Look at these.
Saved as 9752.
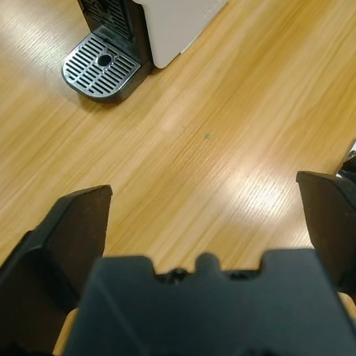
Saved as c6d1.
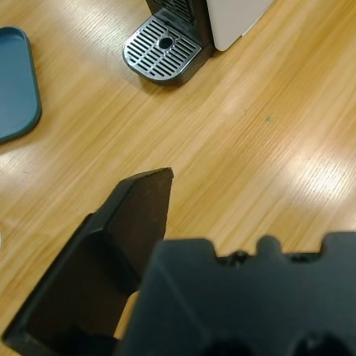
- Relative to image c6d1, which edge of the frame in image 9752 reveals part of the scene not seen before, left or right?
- Right
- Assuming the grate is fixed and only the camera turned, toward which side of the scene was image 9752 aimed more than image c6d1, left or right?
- Right
